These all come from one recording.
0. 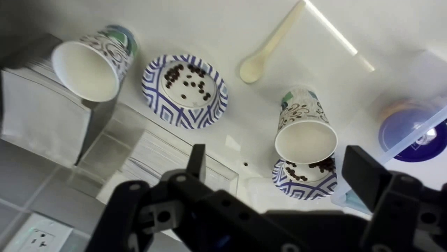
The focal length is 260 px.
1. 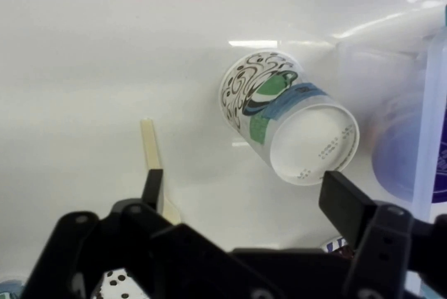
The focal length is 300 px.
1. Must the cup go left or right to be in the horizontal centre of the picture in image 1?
left
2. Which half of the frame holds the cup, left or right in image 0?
left
